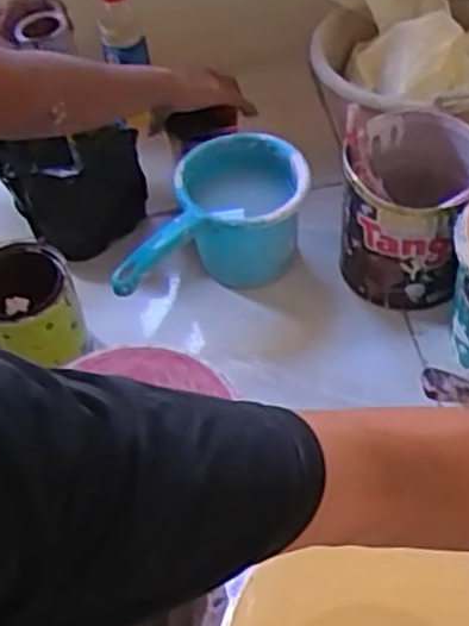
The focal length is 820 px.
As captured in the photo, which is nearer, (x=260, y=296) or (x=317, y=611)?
(x=317, y=611)

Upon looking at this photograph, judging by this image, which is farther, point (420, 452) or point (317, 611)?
point (317, 611)

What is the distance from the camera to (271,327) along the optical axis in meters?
0.914

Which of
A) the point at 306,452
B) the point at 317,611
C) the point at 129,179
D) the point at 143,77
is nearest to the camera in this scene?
the point at 306,452

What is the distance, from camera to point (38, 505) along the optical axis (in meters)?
0.285

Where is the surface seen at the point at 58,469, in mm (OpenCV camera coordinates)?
(-63, 56, 295)

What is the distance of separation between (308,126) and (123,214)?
0.389 m

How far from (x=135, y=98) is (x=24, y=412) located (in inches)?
23.63

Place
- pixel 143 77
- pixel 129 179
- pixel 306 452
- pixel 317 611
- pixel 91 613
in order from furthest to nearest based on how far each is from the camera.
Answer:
pixel 129 179 > pixel 143 77 > pixel 317 611 > pixel 306 452 > pixel 91 613

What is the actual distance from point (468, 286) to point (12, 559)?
1.910ft

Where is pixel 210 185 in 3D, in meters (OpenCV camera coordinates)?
(-0.028, -0.147, 0.955)

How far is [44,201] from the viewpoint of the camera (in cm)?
95.4

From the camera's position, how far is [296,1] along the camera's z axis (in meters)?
1.041

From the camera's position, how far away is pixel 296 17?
1.056 metres

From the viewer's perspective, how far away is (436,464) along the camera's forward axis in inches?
16.24

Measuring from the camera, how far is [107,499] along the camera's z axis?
309mm

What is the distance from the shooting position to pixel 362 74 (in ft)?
3.357

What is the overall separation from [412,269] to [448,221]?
0.227 ft

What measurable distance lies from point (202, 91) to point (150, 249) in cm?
21.0

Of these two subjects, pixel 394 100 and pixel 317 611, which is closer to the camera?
pixel 317 611

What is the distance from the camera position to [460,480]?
414 mm

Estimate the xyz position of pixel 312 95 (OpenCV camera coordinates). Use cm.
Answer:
(11.2, -31.0, 119.1)

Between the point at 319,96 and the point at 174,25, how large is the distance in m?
0.225
